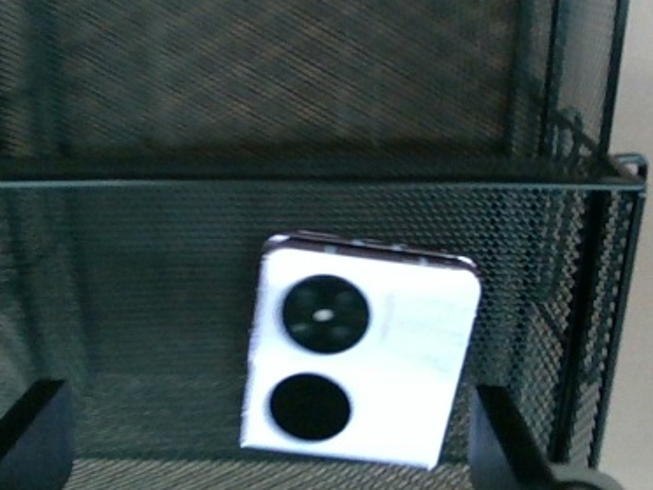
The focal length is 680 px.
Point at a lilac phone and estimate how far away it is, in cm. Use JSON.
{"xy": [362, 374], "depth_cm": 24.5}
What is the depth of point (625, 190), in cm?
21.4
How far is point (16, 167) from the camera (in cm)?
21.6
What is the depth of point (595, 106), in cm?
24.1
